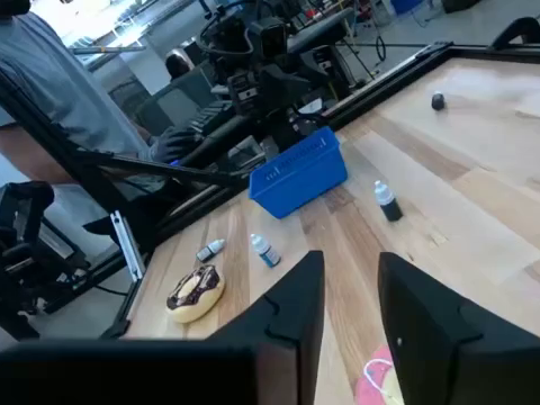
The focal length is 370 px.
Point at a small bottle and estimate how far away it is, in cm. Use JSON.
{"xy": [270, 257], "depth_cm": 45.4}
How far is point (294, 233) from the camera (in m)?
0.492
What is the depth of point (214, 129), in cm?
119.7
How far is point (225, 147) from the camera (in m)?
1.106
